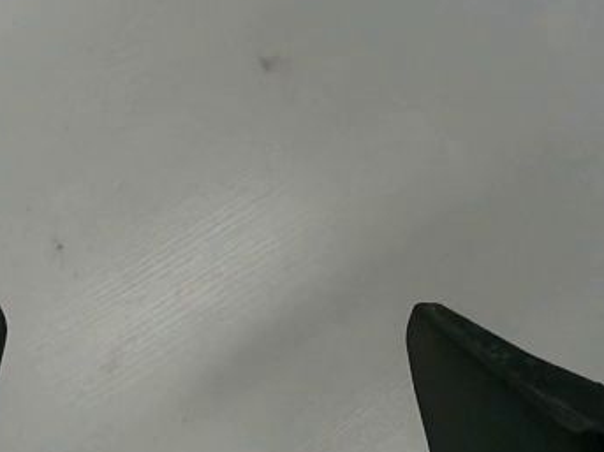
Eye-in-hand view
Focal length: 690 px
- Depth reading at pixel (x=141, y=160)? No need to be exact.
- 18 in
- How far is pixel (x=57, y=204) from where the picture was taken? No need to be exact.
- 18 in
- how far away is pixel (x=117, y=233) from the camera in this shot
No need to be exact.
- 18 in
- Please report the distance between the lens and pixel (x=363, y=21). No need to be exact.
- 19 in
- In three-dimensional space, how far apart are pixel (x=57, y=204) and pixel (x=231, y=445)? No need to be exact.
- 8 in
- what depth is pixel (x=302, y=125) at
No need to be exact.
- 19 in
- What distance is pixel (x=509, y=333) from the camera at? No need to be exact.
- 19 in
